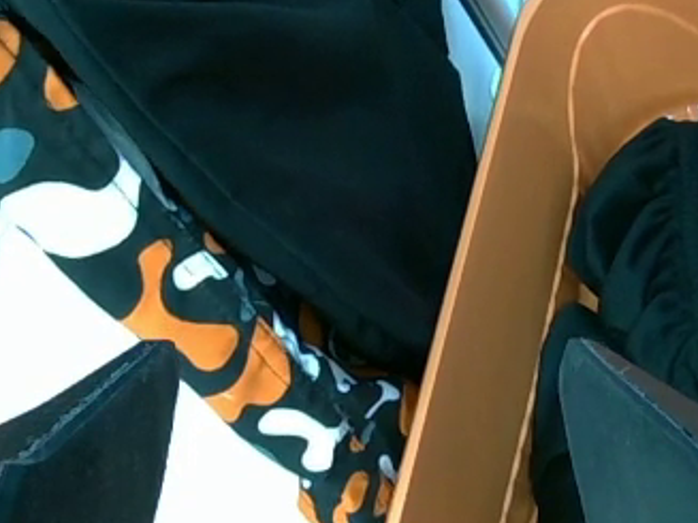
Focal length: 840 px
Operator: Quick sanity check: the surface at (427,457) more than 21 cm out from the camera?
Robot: yes
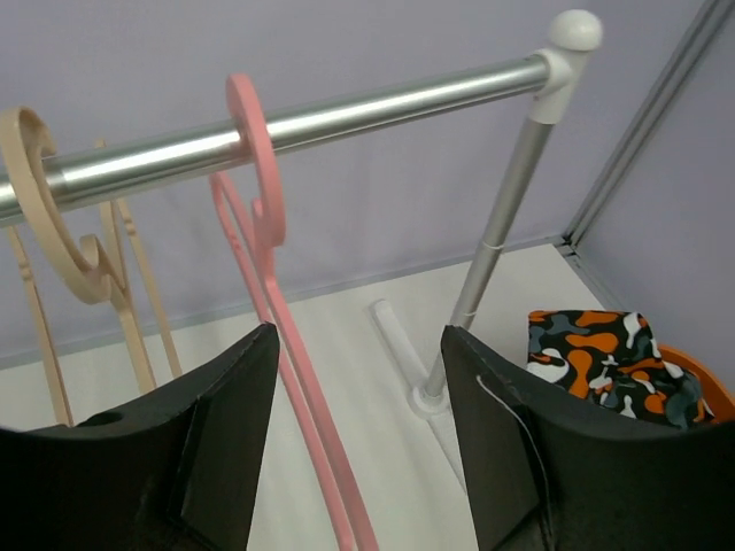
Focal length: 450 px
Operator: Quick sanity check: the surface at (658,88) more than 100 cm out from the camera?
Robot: no
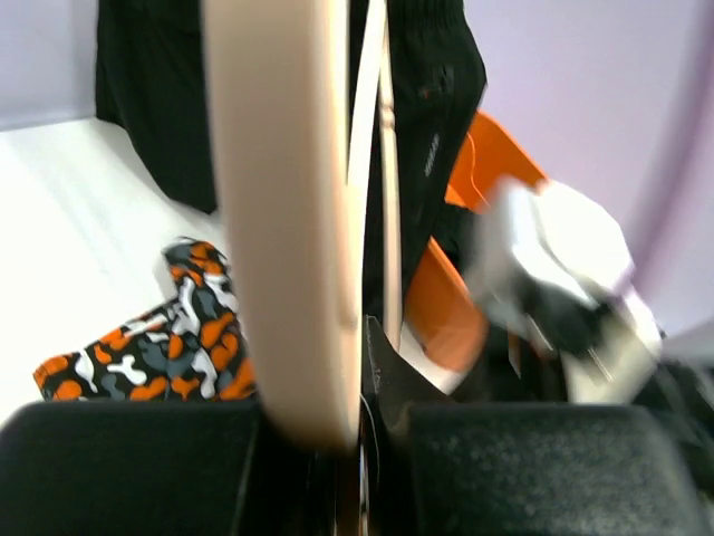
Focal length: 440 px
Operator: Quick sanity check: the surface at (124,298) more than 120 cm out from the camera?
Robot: no
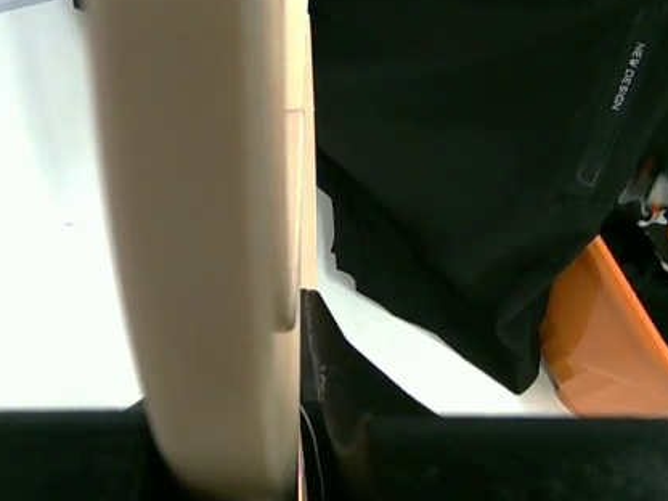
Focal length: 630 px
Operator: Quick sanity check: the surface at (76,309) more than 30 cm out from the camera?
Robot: yes
